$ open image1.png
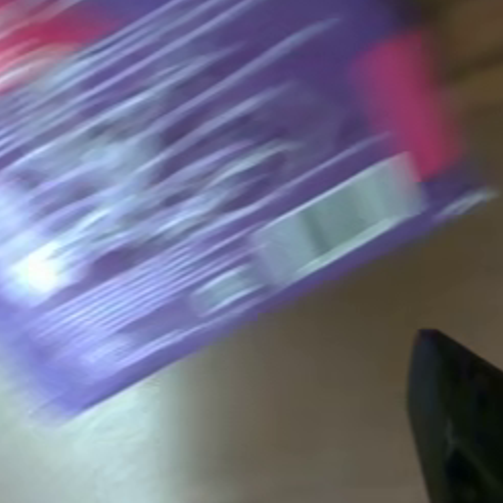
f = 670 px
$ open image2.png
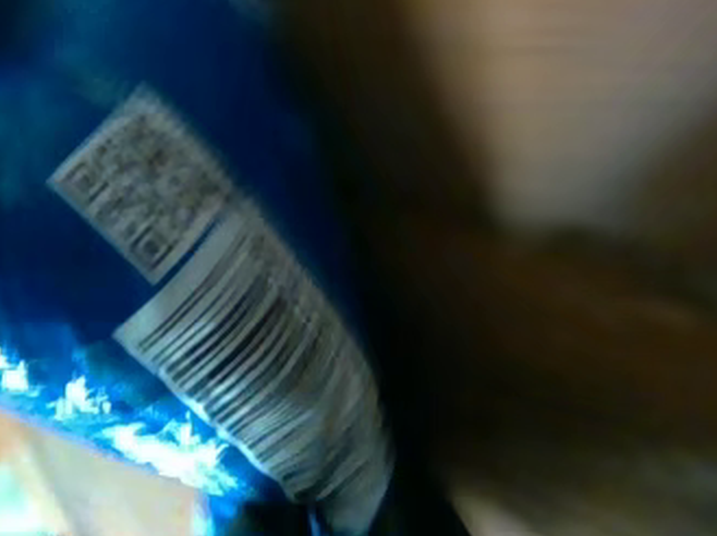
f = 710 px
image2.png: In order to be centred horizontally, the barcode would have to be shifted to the right.
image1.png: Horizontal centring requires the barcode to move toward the left.
